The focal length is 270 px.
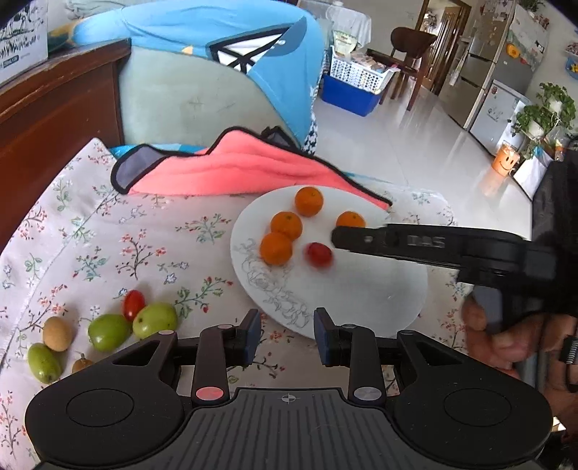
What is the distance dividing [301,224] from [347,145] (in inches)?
44.15

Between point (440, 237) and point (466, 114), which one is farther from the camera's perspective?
point (466, 114)

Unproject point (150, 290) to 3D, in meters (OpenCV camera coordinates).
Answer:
(-0.122, 0.035, 0.212)

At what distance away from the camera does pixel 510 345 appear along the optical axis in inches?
4.53

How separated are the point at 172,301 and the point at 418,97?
11.964 feet

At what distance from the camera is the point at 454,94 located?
7.964 ft

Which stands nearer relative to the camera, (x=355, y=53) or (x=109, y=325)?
(x=109, y=325)

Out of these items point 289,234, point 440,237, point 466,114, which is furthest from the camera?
point 466,114

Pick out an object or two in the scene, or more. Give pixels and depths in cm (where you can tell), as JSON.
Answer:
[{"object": "blue garment", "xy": [275, 72], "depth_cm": 31.1}, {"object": "pink towel", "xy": [235, 170], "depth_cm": 31.6}, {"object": "dark wooden cabinet", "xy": [54, 119]}, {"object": "white plate", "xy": [361, 297], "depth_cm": 24.7}]

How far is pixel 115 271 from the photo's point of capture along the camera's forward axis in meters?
0.215

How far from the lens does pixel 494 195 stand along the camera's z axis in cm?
136.5

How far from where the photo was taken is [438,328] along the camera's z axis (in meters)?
0.245

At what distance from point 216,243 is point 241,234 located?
2.8cm

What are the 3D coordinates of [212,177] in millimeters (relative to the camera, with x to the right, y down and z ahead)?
(-93, -87, 307)

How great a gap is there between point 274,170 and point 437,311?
258mm

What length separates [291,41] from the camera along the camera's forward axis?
0.279 meters

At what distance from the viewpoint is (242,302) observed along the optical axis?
8.83 inches

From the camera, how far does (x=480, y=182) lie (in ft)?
4.682
